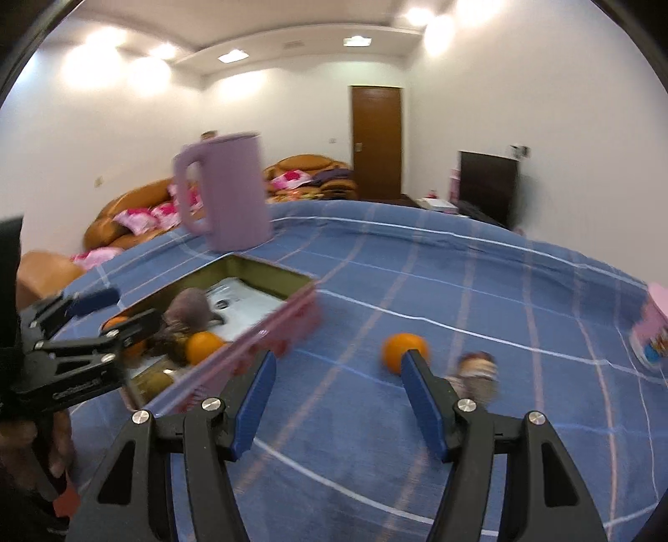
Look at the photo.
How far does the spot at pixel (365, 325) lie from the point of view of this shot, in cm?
approx. 25.2cm
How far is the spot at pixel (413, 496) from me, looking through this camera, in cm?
approx. 10.9cm
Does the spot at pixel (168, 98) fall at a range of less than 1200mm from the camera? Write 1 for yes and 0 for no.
0
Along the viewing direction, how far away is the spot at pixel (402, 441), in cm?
approx. 14.4cm
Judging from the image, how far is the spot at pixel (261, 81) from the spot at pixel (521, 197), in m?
approx. 4.284m
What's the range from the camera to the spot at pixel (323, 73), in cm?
approx. 317.2cm
